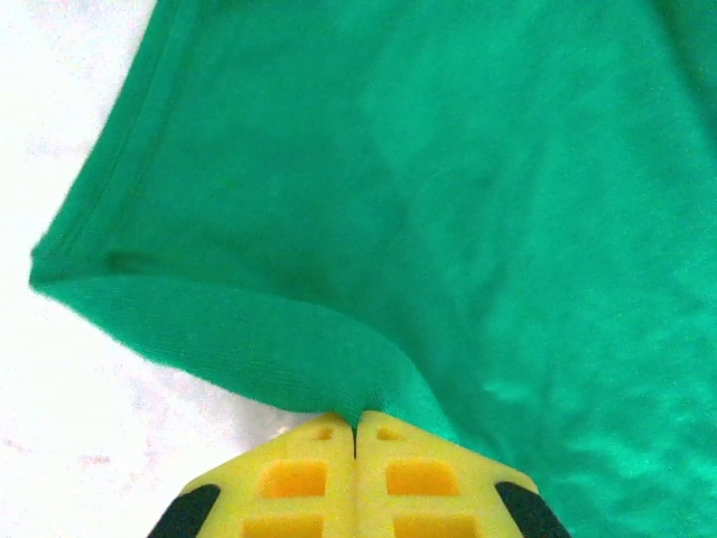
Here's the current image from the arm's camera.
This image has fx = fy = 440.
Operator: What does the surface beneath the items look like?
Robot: It is a pale, mostly white surface with some faint pinkish marks.
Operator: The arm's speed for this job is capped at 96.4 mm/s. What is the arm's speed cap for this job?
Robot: 96.4 mm/s
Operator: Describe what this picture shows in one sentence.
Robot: A yellow two-fingered gripper is closed at the edge of a green piece of fabric, part of which is folded or lifted, on a whitish surface.
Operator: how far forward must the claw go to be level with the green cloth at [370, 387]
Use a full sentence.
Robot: Ignoring sideways offset, the green cloth at [370, 387] is ahead of the fingertips along the tool axis by 1.6 cm.
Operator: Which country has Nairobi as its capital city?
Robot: Kenya
